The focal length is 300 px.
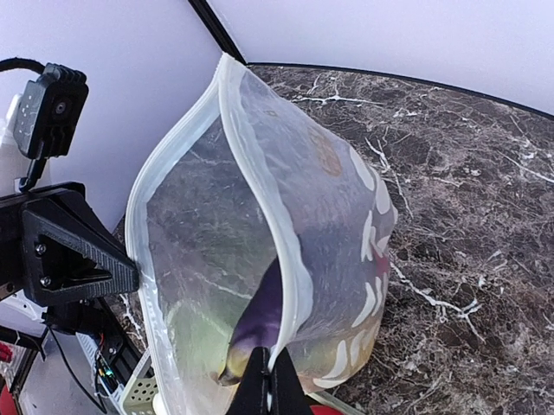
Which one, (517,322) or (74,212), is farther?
(517,322)

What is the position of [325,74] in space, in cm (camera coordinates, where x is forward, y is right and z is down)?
(60.8, 12.7, -29.8)

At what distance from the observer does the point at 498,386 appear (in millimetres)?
230

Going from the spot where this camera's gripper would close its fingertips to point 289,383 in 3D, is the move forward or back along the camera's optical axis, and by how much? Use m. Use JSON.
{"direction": "back", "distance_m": 0.024}

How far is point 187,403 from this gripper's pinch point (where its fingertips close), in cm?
7.7

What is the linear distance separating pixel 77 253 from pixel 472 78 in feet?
2.051

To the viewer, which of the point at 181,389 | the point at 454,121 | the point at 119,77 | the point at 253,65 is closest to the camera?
the point at 181,389

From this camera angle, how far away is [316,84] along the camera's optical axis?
60.5 cm

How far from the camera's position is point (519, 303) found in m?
0.263

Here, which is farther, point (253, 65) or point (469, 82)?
point (253, 65)

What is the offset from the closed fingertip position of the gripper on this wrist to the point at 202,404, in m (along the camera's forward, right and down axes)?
(0.038, -0.035, 0.052)

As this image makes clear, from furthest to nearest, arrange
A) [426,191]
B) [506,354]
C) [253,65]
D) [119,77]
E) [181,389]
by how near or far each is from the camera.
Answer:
[253,65] → [119,77] → [426,191] → [506,354] → [181,389]

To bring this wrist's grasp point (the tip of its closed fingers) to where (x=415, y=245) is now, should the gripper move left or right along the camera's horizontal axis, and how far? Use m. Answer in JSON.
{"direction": "right", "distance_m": 0.195}

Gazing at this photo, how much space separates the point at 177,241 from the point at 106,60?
2.091ft

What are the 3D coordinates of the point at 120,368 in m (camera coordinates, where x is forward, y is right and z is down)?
(0.460, -0.283, 0.306)

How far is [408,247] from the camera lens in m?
0.367

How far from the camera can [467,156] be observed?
0.383 metres

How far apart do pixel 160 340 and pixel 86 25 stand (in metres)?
0.692

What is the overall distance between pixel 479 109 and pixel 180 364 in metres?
0.555

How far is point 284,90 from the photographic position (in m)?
0.640

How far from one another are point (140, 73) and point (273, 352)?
744 millimetres

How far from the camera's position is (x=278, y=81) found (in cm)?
66.7

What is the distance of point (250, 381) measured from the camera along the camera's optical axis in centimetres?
7.0

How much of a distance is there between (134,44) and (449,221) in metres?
0.751

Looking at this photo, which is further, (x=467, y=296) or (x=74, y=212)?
(x=467, y=296)

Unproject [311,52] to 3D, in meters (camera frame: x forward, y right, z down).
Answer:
(0.634, 0.100, -0.371)

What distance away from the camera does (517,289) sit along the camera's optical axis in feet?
0.891
